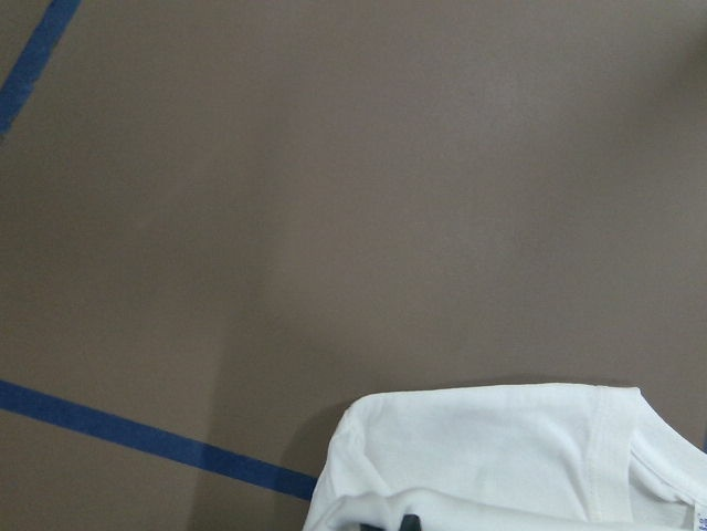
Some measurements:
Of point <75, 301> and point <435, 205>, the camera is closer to point <75, 301>.
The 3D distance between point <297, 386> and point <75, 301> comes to 3.8 inches.
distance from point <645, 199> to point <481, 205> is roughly 4.4 inches
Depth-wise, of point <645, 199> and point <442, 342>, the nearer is point <442, 342>.
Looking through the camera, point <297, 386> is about 8.9 inches away.
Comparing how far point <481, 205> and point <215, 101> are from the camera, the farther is point <481, 205>.
